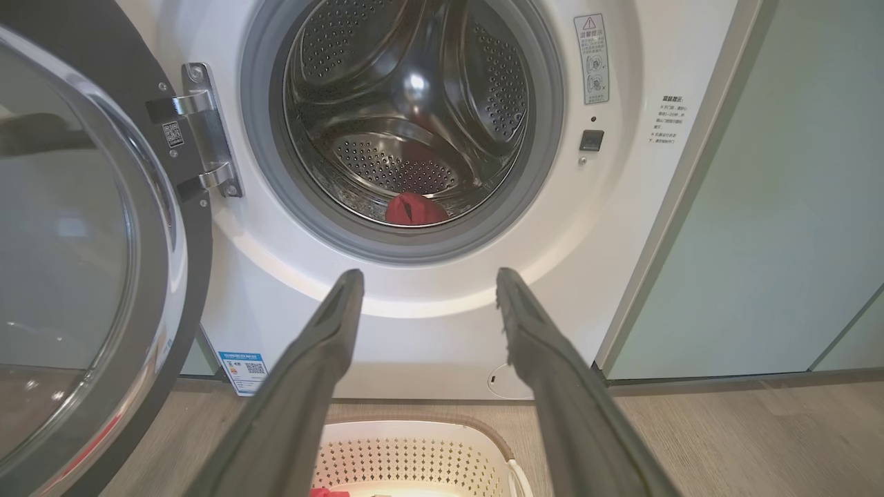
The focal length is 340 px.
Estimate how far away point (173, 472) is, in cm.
50.0
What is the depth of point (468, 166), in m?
0.382
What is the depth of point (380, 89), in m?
0.343
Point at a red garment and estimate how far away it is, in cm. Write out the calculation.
Pixel: (412, 209)
Endpoints: (387, 207), (444, 211)
Apparent size = sqrt((444 - 387)^2 + (211 - 207)^2) = 57 px
Physical size: about 6.9 cm
Depth = focal length * physical size / apparent size = 340 * 6.9 / 57 = 41.2 cm
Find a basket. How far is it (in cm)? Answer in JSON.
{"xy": [397, 457], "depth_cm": 46.2}
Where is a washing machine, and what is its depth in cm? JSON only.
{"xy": [286, 123], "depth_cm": 35.4}
